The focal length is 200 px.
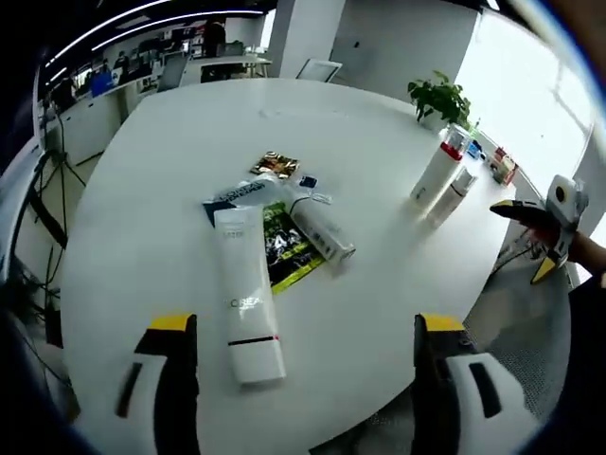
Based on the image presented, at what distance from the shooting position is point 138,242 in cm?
18.4

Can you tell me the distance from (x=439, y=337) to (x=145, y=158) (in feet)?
1.545

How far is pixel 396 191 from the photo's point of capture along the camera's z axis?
341mm

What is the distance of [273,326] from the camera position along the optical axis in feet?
0.489

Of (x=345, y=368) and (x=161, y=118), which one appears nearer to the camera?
(x=345, y=368)

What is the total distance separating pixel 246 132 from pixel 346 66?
350.3 cm

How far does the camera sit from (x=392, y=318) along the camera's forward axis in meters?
0.192

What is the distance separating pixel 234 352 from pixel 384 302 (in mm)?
164

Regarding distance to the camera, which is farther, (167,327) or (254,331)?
(254,331)

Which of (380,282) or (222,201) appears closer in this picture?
(380,282)

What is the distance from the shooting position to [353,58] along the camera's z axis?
2.396 meters

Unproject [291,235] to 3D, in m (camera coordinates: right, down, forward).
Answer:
(-0.018, 0.010, 0.231)

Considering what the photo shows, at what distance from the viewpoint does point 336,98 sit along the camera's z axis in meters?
0.718

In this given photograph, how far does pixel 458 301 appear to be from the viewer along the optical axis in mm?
216

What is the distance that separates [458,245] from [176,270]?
434mm

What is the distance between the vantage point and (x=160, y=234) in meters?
0.199

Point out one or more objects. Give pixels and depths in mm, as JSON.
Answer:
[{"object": "potted plant", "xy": [438, 95], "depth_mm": 647}, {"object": "blue-and-white tube", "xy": [239, 193], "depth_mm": 258}, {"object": "white bottle", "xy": [320, 229], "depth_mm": 211}, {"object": "green leaflet", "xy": [289, 254], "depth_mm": 216}, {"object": "round white table", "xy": [170, 142], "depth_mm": 323}, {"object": "gold sachet", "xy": [275, 163], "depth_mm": 318}]

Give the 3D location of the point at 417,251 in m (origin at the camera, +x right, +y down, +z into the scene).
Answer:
(0.162, 0.036, 0.259)
